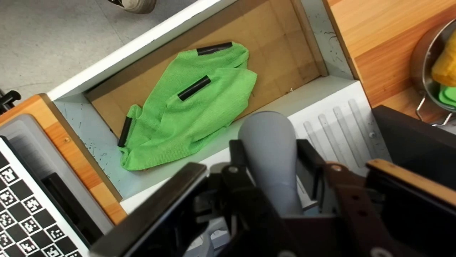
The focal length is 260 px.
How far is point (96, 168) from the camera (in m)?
0.337
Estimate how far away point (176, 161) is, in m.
0.372
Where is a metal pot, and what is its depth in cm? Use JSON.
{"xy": [429, 47], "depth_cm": 24.6}
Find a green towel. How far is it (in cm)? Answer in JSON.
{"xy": [176, 124], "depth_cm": 37.6}
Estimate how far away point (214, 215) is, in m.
0.120
